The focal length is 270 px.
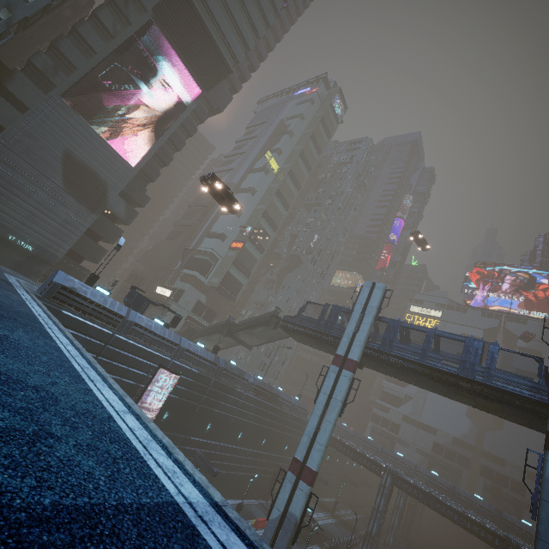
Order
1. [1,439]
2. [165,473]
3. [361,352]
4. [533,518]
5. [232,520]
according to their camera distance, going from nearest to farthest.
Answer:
[1,439], [232,520], [165,473], [533,518], [361,352]

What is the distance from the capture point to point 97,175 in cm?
2850

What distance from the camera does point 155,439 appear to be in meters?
5.70

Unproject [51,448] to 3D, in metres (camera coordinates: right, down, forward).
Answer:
(-2.93, 2.29, 3.61)

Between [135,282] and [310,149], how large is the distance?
4929cm

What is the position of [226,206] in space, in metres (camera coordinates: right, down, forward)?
(-4.37, -6.15, 24.75)

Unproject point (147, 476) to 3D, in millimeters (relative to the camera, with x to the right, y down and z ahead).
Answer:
(-1923, 3050, 4145)

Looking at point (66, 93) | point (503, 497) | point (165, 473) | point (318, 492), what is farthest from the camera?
point (503, 497)

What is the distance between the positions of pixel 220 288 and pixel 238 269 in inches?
211

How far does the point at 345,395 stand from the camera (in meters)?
23.0

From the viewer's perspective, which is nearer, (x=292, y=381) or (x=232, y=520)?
(x=232, y=520)

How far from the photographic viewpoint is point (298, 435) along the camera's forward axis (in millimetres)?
44531

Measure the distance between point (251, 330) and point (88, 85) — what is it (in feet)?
147

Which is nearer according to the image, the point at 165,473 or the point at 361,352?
the point at 165,473

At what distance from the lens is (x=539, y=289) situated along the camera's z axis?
251ft

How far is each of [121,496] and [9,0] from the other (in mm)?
38794

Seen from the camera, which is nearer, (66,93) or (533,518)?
(533,518)

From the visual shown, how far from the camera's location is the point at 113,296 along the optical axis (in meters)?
60.6

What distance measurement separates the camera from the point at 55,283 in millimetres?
18516

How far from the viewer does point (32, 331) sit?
28.3 feet

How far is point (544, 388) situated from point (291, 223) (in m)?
59.1

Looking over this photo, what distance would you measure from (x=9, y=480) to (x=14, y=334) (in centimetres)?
642

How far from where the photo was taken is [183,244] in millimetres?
57312
